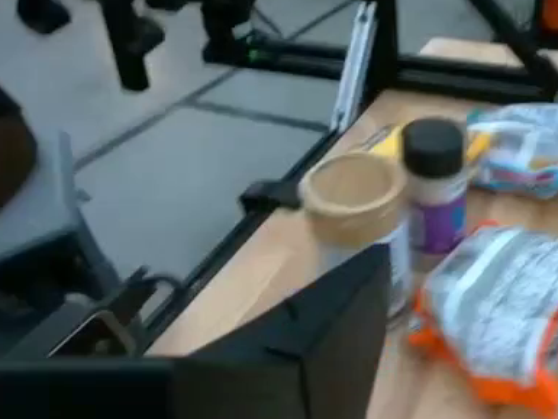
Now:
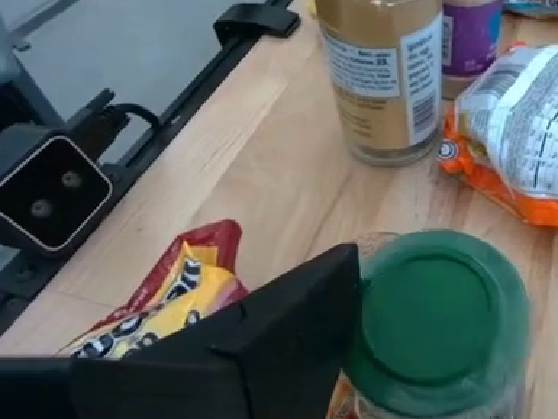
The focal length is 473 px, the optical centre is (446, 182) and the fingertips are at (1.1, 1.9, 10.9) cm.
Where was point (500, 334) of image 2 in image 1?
out of view
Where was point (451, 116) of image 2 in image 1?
[420, 293]
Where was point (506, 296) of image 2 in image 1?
out of view
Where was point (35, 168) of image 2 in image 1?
[75, 341]
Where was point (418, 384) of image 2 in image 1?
out of view
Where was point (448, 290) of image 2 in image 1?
out of view
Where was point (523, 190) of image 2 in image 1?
[468, 370]
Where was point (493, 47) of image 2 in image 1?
[459, 231]
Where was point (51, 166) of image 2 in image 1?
[88, 338]
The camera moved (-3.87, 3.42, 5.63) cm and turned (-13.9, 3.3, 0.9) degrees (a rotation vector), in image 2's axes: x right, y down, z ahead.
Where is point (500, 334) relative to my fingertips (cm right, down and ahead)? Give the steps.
In image 1: out of view, so can't triangulate
Estimated depth ~ 9.9 cm
Right of the camera = (x - centre x) * depth / focal length = (500 - 446) * 9.9 / 473 = 1.1 cm
Down from the camera = (y - centre y) * depth / focal length = (334 - 182) * 9.9 / 473 = 3.2 cm
Offset = (right, down, depth) - fingertips = (1.1, 3.2, 9.9) - (1.1, 1.9, 10.9) = (0.0, 1.3, -1.0) cm
Is that point where the fingertips would close? yes
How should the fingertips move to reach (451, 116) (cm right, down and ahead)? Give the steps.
In image 1: (420, 293)
Lens distortion: small
Corrected for the turn = (420, 293) rotated by (13.9, -3.3, -0.9) degrees = (394, 177)
Disparity in y = 177 - 116 = 61 px
Pixels from centre = 177 - 182 = -5 px
Depth = (focal length * move down - pixels from centre * move ahead) / disparity = (473 * 3.42 - (-5) * 5.63) / 61 = (1617.66 - (-28.15)) / 61 = 1645.81 / 61 = 27.0 cm
Right of the camera = (x - centre x) * depth / focal length = (451 - 446) * 27.0 / 473 = 0.3 cm
Down from the camera = (y - centre y) * depth / focal length = (116 - 182) * 27.0 / 473 = -3.8 cm
Offset = (right, down, depth) - fingertips = (0.3, -3.8, 27.0) - (1.1, 1.9, 10.9) = (-0.8, -5.7, 16.1) cm
Is that point where the fingertips would close? no
